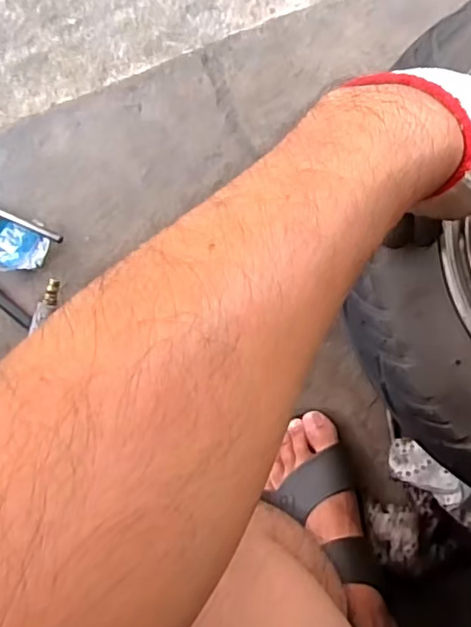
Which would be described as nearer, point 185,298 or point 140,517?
point 140,517

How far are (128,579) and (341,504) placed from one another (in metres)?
0.437

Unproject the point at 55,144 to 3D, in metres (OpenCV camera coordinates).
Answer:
(-0.199, -0.187, 0.606)

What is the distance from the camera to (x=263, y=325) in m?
0.148

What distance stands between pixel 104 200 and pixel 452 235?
373mm

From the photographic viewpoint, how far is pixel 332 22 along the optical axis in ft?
1.965

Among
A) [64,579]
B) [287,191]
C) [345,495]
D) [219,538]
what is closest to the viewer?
[64,579]

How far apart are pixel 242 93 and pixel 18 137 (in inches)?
10.07

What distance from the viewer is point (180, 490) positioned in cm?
12.9

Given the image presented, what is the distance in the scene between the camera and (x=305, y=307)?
0.158m

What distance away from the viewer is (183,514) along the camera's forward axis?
128mm

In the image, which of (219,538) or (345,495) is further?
(345,495)

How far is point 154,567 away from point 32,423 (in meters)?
0.041

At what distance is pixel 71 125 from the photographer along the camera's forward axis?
2.002ft

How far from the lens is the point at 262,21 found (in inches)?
23.97

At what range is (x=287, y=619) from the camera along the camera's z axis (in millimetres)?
207

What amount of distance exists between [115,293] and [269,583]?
0.431 feet

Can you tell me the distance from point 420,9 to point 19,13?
473 mm

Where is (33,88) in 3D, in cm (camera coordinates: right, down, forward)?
(-23.3, -26.1, 62.9)

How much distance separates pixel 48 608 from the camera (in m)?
0.108

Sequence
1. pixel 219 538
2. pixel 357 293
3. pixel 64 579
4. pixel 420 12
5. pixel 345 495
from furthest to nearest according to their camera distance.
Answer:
1. pixel 420 12
2. pixel 345 495
3. pixel 357 293
4. pixel 219 538
5. pixel 64 579

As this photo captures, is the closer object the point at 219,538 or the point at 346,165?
the point at 219,538

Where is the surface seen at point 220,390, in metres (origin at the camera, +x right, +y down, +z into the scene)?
(-0.004, 0.019, 0.139)
